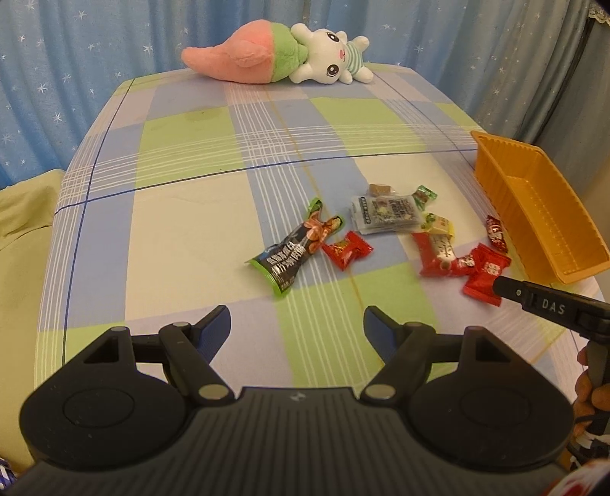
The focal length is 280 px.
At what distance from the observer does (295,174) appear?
0.35 meters

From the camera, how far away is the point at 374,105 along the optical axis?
486 mm

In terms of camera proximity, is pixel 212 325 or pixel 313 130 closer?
pixel 212 325

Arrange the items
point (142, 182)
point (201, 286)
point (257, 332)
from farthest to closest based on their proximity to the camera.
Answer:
1. point (142, 182)
2. point (201, 286)
3. point (257, 332)

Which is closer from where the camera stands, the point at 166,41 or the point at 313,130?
the point at 313,130

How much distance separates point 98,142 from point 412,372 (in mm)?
523

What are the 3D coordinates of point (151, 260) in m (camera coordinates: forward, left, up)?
(0.267, 0.151, -0.019)

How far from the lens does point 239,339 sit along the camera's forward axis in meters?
0.23

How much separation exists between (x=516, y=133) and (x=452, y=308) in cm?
131.5

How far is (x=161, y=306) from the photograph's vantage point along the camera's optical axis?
0.24 m

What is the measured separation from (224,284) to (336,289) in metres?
0.10

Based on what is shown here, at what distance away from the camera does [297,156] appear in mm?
374

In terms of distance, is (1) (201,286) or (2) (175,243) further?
(2) (175,243)

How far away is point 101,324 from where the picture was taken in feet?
0.72

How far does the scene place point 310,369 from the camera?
0.22 m

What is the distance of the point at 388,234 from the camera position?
0.31 metres

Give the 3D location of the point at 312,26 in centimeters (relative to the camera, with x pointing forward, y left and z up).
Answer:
(59.0, -4.0, 56.5)

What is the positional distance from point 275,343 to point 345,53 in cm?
54.8

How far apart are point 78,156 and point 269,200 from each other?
0.35 meters

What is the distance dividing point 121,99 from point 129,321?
50.0 centimetres

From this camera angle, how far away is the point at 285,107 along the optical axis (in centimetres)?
45.0

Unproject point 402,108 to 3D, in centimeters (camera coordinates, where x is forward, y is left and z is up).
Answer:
(49.5, -20.9, 26.4)

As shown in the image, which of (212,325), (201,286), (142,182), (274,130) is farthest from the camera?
(274,130)
